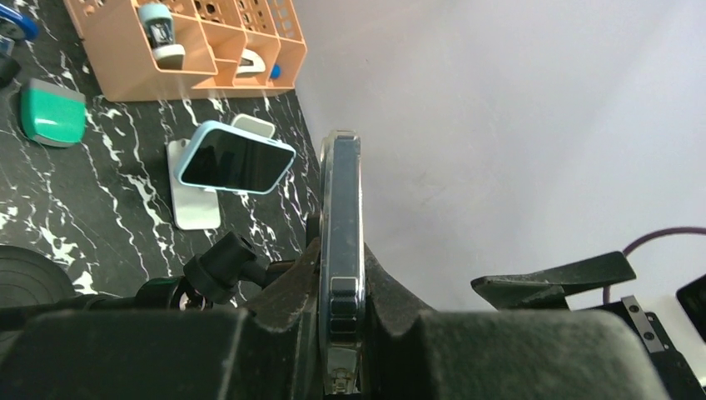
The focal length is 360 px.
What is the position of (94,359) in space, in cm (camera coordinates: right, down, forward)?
(-2.2, 1.4, 3.1)

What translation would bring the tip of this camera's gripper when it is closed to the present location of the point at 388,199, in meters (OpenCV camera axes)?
(0.089, -0.026, 0.598)

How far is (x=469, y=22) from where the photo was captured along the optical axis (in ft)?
2.003

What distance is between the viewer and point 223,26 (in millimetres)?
439

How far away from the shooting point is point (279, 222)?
0.601m

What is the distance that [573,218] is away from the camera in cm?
62.3

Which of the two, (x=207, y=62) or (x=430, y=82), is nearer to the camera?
(x=207, y=62)

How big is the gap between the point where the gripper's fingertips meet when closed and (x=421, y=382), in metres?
0.113

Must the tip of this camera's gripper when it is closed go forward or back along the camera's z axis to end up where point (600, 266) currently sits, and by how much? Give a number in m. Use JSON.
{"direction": "forward", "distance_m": 0.125}

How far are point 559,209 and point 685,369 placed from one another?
1.440 ft

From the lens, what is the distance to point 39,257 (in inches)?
11.88

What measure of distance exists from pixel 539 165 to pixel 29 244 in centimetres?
69.2

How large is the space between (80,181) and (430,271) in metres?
0.619

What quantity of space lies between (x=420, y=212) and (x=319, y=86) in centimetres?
33.2

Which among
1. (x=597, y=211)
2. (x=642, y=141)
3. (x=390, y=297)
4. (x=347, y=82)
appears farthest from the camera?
(x=347, y=82)

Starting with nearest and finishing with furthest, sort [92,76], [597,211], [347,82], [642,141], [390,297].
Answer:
[390,297] → [92,76] → [642,141] → [597,211] → [347,82]

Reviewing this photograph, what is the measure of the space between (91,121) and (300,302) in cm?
39.2

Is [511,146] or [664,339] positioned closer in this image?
[664,339]

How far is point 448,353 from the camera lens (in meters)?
0.031

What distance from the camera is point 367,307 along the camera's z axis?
0.082 meters

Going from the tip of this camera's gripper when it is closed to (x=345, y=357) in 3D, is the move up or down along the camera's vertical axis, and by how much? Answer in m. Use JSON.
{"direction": "down", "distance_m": 0.022}

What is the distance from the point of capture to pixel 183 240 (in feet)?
1.419

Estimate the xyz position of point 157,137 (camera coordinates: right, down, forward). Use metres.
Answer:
(-0.226, -0.078, 0.428)

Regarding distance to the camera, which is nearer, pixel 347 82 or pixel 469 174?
pixel 469 174

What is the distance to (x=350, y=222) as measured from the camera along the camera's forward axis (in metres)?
0.094

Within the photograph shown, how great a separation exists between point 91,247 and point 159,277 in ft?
0.252

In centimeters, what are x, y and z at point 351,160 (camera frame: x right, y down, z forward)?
(0.2, -1.3, 10.9)
